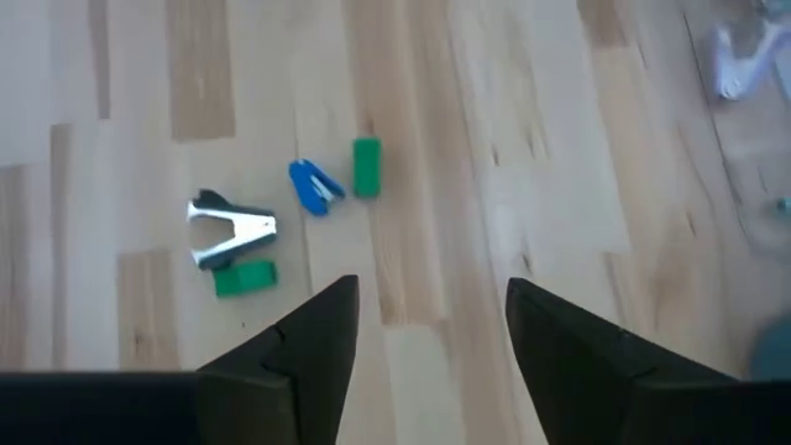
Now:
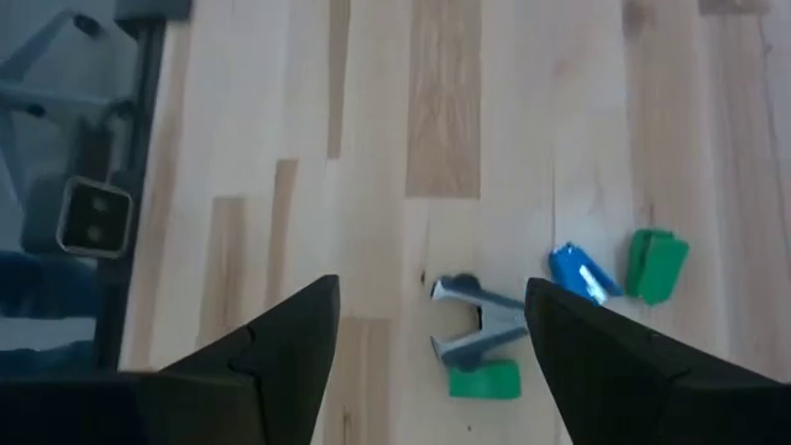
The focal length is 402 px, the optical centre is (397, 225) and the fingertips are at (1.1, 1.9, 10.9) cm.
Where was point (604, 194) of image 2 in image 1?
[334, 117]
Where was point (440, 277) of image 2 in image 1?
[191, 199]
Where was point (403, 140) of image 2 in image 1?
[166, 95]
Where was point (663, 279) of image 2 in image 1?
[368, 175]
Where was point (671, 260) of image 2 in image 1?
[369, 158]
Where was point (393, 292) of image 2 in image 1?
[170, 225]
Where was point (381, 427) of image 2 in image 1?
[169, 340]
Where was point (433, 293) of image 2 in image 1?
[187, 214]
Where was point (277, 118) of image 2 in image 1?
[45, 88]
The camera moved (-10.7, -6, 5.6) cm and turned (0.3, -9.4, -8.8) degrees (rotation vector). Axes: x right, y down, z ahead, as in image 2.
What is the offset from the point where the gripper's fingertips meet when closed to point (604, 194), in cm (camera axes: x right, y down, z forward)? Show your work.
Same point in image 1: (334, 117)
Lens distortion: small
With the camera's turn undone = (334, 117) rotated by (-0.3, 9.4, 8.8) degrees = (417, 117)
Parallax in x = 417 - 604 = -187 px
Pixels from centre = 417 - 397 = 20 px
Depth = (focal length * move right - pixels from centre * move ahead) / parallax = (402 * (-10.7) - 20 * 5.6) / (-187) = (-4301.4 - 112) / (-187) = -4413.4 / (-187) = 23.6 cm
Right of the camera = (x - centre x) * depth / focal length = (604 - 397) * 23.6 / 402 = 12.2 cm
Down from the camera = (y - centre y) * depth / focal length = (194 - 225) * 23.6 / 402 = -1.8 cm
From the fingertips = (right, down, depth) - fingertips = (12.2, -1.8, 23.6) - (1.1, 1.9, 10.9) = (11.1, -3.7, 12.7) cm
Would closing now pinch that exact spot? no
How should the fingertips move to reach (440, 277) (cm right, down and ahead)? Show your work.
Same point in image 1: (191, 199)
Lens distortion: small
With the camera's turn undone = (191, 199) rotated by (-0.3, 9.4, 8.8) degrees = (274, 178)
Parallax in x = 274 - 440 = -166 px
Pixels from centre = 274 - 397 = -123 px
Depth = (focal length * move right - pixels from centre * move ahead) / parallax = (402 * (-10.7) - (-123) * 5.6) / (-166) = (-4301.4 - (-688.8)) / (-166) = -3612.6 / (-166) = 21.8 cm
Right of the camera = (x - centre x) * depth / focal length = (440 - 397) * 21.8 / 402 = 2.3 cm
Down from the camera = (y - centre y) * depth / focal length = (277 - 225) * 21.8 / 402 = 2.8 cm
From the fingertips = (right, down, depth) - fingertips = (2.3, 2.8, 21.8) - (1.1, 1.9, 10.9) = (1.2, 0.9, 10.9) cm
Would closing now pinch that exact spot? no
